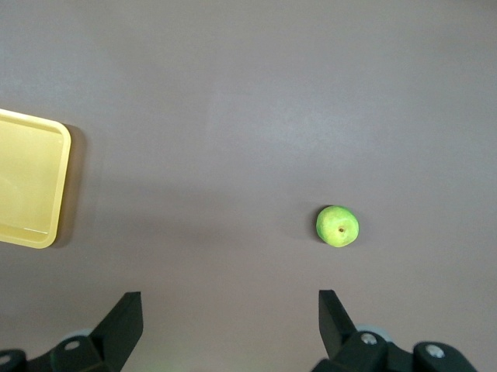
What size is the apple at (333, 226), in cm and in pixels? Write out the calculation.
Real span ≈ 7.9 cm
Edge pixels: (316, 226), (358, 226)
Apparent span = 358 − 316 = 42 px
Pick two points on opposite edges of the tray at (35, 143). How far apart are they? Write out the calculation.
Real span ≈ 26.2 cm
Edge pixels: (35, 117), (35, 247)
Apparent span = 247 − 117 = 130 px
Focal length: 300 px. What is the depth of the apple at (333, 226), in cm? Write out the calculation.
Distance from the camera = focal length × real span ÷ apparent span = 300 × 7.9 ÷ 42 = 56.4 cm
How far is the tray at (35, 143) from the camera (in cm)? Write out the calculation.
Distance from the camera = focal length × real span ÷ apparent span = 300 × 26.2 ÷ 130 = 60.5 cm
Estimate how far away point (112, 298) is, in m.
0.653
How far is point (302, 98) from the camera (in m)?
0.606
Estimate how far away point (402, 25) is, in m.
0.589
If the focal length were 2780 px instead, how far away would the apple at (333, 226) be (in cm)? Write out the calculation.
Distance from the camera = focal length × real span ÷ apparent span = 2780 × 7.9 ÷ 42 = 522.9 cm
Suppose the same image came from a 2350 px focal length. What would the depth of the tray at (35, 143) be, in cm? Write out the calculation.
Distance from the camera = focal length × real span ÷ apparent span = 2350 × 26.2 ÷ 130 = 473.6 cm
